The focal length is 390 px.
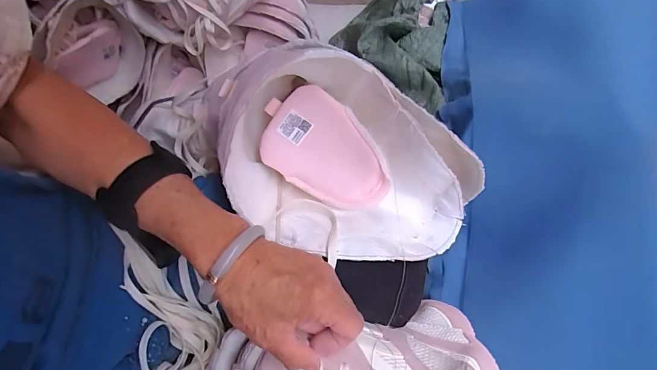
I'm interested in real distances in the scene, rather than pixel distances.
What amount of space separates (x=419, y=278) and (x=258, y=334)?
0.551 feet

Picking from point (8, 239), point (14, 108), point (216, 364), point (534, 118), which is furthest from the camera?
point (534, 118)

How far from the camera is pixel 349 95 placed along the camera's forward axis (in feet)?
1.11

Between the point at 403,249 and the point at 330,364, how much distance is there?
0.11 metres

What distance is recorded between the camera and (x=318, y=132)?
1.182 feet

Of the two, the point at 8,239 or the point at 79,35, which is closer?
the point at 8,239

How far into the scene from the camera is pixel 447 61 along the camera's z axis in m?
0.73

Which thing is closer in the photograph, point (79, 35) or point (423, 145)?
point (423, 145)

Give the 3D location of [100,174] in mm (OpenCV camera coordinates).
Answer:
(-159, -7, 277)

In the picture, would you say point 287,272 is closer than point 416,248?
Yes

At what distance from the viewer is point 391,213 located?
1.198 ft

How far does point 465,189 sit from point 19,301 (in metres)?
0.34

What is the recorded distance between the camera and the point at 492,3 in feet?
2.55

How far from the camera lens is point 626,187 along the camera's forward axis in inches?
19.80

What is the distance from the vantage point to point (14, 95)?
270 mm

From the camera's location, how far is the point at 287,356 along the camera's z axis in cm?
27.4

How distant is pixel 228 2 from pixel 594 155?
561mm

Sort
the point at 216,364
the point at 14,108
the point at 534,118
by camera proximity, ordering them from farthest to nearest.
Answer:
1. the point at 534,118
2. the point at 216,364
3. the point at 14,108

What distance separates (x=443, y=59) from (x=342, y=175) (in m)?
0.48

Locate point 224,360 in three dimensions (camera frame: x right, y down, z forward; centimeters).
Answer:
(-8.8, 14.9, 33.1)

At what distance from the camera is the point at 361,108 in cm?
34.3

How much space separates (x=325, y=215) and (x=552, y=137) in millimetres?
383

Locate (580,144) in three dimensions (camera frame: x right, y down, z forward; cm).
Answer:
(34.8, -5.6, 52.6)
